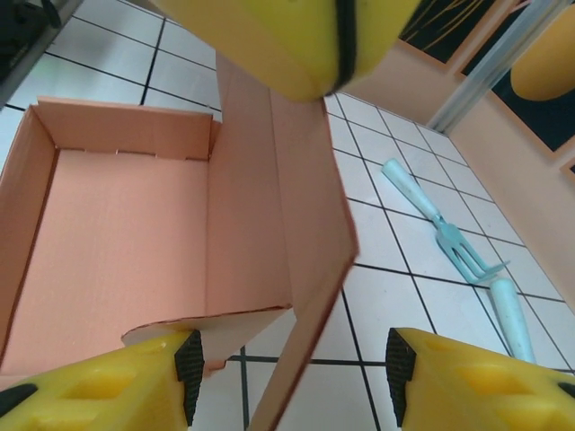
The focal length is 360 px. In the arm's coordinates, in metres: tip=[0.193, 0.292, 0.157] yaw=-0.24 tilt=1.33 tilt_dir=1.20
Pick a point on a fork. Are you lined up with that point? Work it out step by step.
Fork: pixel (450, 238)
Where the gripper would land if lowered vertically: below the image
Error right in the image ≈ 0.301 m
Error up in the image ≈ 0.281 m
Image right, in the arm's axes = (cos(yaw), sin(yaw)) = (cos(-0.24), sin(-0.24)) = (0.971, -0.238)
Image up, in the arm's axes = (-sin(yaw), cos(yaw)) = (0.238, 0.971)
Move = error right · image right + error up · image up = 0.301 · (0.971, -0.238) + 0.281 · (0.238, 0.971) = (0.359, 0.201) m
New position = tip + move = (0.193, 0.292) + (0.359, 0.201) = (0.552, 0.493) m
Distance to move = √(0.359² + 0.201²) = 0.411 m
Lined up (within 0.02 m)? 0.411 ≥ 0.02, so no
